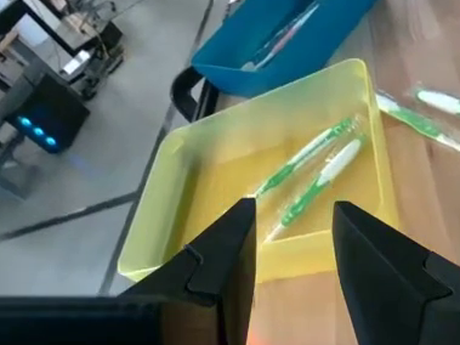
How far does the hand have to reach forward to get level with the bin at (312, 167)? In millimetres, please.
About 279 mm.
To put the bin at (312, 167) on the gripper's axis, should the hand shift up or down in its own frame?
Down.
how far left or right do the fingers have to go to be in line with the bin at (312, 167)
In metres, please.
Right by 0.038 m.
